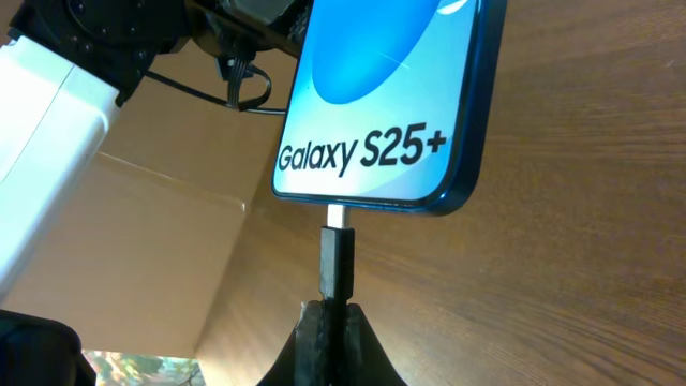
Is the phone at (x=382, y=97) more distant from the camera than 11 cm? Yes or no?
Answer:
no
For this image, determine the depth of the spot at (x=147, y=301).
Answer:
78.6 cm
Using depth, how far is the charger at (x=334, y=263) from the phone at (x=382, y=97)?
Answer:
4.5 cm
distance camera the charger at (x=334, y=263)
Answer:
9.5 cm
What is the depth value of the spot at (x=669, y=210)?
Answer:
24.5 cm
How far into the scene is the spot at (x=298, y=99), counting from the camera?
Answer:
11.0 cm
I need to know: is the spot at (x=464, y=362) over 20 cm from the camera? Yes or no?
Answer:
yes
